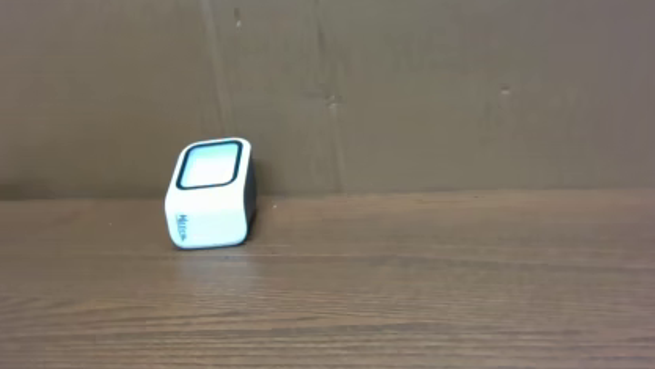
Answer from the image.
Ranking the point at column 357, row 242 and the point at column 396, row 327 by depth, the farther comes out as the point at column 357, row 242.
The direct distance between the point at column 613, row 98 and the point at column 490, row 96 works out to 118 millimeters.
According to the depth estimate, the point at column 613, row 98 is 545 millimeters from the camera.
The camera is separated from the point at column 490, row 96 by 573 millimeters.
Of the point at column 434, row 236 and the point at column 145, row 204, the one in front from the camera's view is the point at column 434, row 236.
